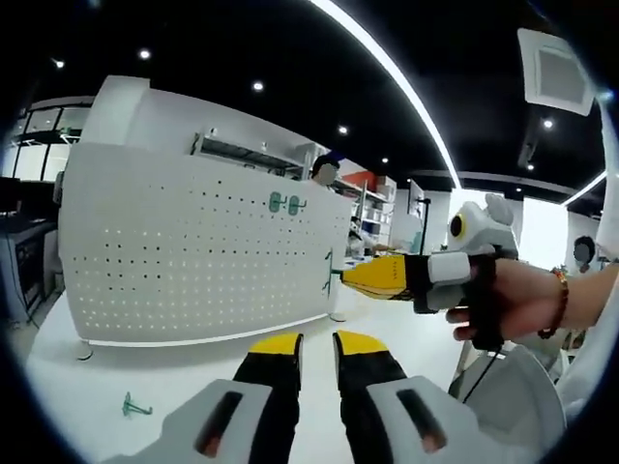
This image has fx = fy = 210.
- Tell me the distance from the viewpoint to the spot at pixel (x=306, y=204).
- 48.9 centimetres.
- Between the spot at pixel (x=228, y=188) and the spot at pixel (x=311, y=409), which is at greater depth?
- The spot at pixel (x=228, y=188).
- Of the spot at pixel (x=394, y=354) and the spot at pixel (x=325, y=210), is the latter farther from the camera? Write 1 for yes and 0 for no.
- 1
